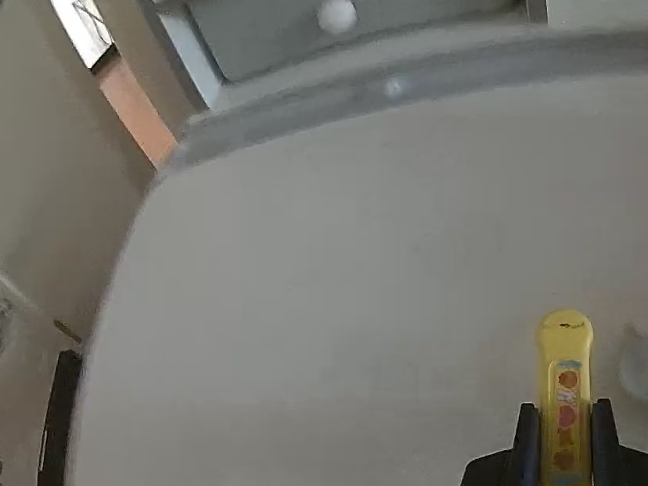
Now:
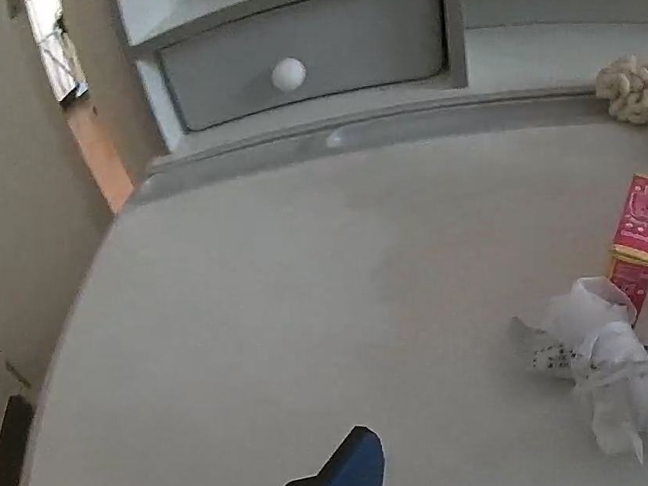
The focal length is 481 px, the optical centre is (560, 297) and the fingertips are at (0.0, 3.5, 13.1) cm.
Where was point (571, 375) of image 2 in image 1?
out of view
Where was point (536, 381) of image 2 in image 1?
out of view
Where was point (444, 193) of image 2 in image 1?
[533, 151]
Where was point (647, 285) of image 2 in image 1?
out of view
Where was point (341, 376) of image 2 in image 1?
[422, 371]
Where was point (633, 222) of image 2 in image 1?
out of view
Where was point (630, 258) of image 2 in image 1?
out of view
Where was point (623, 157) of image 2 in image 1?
out of view
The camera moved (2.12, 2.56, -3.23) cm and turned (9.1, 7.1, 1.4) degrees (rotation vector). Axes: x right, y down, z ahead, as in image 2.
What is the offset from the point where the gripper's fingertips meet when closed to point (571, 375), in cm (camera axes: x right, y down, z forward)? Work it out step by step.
In image 1: out of view, so can't triangulate
Depth ~ 17.2 cm
Right of the camera = (x - centre x) * depth / focal length = (571 - 560) * 17.2 / 481 = 0.4 cm
Down from the camera = (y - centre y) * depth / focal length = (375 - 297) * 17.2 / 481 = 2.8 cm
Offset = (right, down, depth) - fingertips = (0.4, 2.8, 17.2) - (0.0, 3.5, 13.1) = (0.4, -0.7, 4.1) cm
Would closing now pinch that exact spot? no
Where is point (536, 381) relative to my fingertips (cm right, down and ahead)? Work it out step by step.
In image 1: out of view, so can't triangulate
Depth ~ 18.0 cm
Right of the camera = (x - centre x) * depth / focal length = (536 - 560) * 18.0 / 481 = -0.9 cm
Down from the camera = (y - centre y) * depth / focal length = (381 - 297) * 18.0 / 481 = 3.1 cm
Offset = (right, down, depth) - fingertips = (-0.9, 3.1, 18.0) - (0.0, 3.5, 13.1) = (-0.9, -0.4, 4.9) cm
Would closing now pinch that exact spot? no
